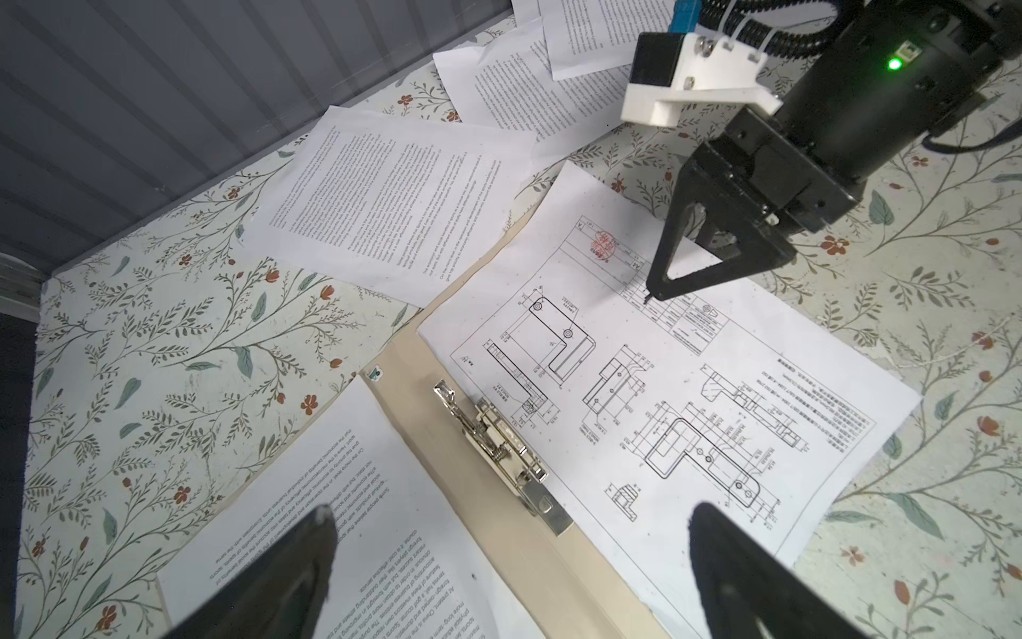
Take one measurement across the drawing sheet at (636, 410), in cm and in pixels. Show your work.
True size ≈ 22.1 cm
Opposite edges: (557, 498), (752, 282)
Size in pixels = sqrt((752 - 557)^2 + (498 - 282)^2) = 291 px
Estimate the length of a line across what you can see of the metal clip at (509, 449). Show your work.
True size ≈ 2.8 cm
Opposite edges: (491, 465), (521, 439)
Size in pixels = sqrt((521 - 491)^2 + (465 - 439)^2) = 40 px
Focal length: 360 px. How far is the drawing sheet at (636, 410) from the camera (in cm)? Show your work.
Distance = focal length * true size / size in pixels = 360 * 22.1 / 291 = 27.3 cm
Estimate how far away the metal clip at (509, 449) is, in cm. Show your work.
Distance = focal length * true size / size in pixels = 360 * 2.8 / 40 = 25.2 cm
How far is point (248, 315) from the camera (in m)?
0.371
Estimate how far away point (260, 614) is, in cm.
6.7
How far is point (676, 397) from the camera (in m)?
0.268
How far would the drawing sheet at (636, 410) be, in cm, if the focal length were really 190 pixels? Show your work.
Distance = focal length * true size / size in pixels = 190 * 22.1 / 291 = 14.4 cm
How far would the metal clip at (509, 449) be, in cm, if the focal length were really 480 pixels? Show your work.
Distance = focal length * true size / size in pixels = 480 * 2.8 / 40 = 33.6 cm
